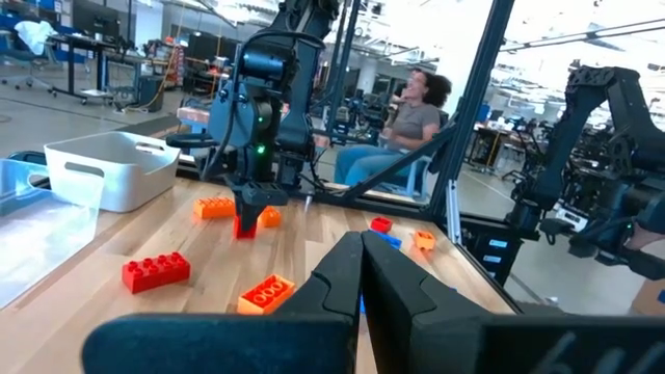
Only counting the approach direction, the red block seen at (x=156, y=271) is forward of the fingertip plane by 227 millimeters.
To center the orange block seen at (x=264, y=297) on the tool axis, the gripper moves 89 millimeters left and 184 millimeters down.
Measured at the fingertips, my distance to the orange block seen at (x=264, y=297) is 294 millimeters.
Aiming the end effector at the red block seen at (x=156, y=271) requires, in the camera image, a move down.
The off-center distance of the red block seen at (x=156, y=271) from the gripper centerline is 213 millimeters left.
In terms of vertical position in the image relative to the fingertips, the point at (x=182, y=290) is further down.
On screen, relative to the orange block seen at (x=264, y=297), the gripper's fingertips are higher.
